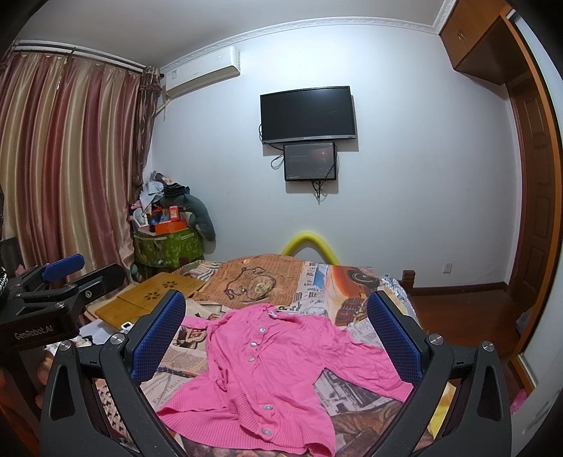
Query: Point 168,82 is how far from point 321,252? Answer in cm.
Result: about 221 cm
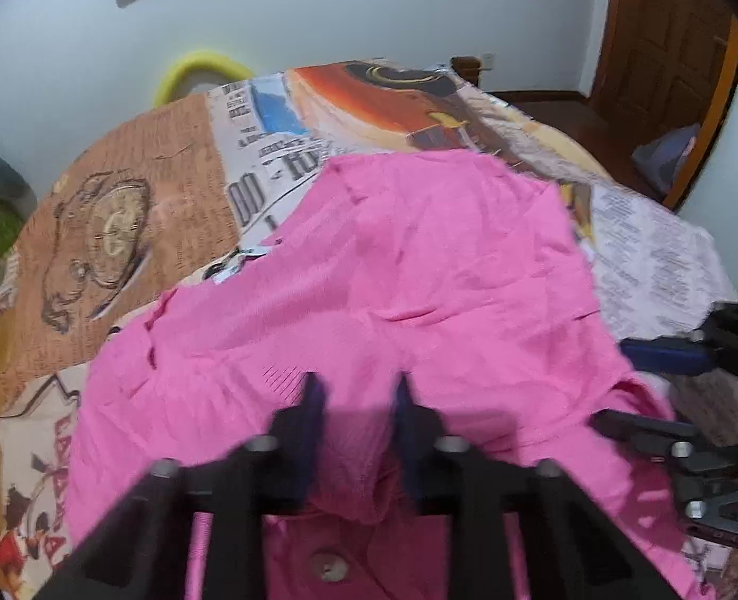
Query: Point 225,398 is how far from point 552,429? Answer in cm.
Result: about 14 cm
